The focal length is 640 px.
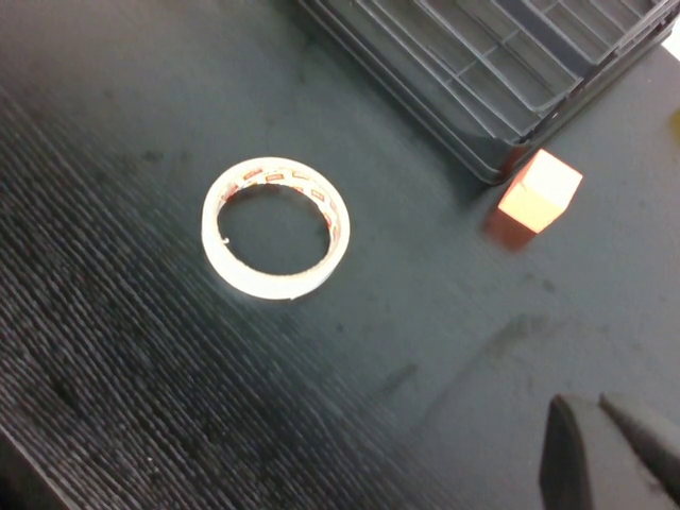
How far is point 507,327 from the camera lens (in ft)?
1.45

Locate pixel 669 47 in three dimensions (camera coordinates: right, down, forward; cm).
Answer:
(31.2, -20.9, 61.0)

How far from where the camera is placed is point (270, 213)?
0.43m

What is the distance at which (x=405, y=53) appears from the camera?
488 millimetres

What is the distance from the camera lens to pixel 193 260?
15.64 inches

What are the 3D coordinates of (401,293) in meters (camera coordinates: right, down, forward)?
(0.042, 0.017, 0.429)

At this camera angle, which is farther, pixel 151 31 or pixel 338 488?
pixel 151 31

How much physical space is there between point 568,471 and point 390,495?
0.29 meters

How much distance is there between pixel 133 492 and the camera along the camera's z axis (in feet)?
1.10

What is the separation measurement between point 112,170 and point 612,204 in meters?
0.37

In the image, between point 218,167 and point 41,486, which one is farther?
point 218,167

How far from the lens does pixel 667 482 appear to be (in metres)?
0.09

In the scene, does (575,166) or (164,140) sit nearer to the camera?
(164,140)

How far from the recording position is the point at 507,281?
457mm

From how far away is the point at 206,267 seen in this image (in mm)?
398

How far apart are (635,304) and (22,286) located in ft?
1.35

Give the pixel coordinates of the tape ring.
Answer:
(273,226)

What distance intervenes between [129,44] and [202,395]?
0.25 m
